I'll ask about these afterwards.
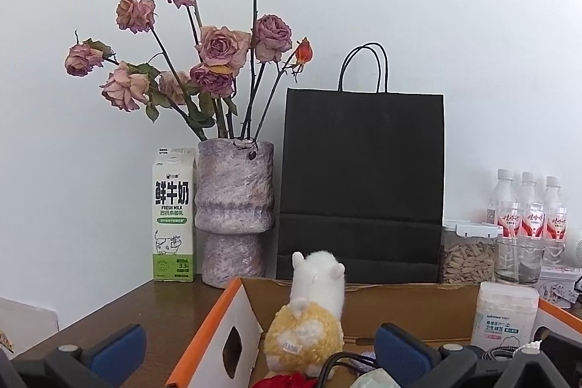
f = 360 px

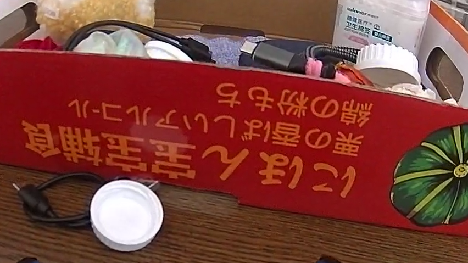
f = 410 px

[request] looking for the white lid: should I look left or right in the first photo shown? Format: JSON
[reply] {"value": "right"}
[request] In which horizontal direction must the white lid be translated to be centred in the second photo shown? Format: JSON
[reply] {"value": "right"}
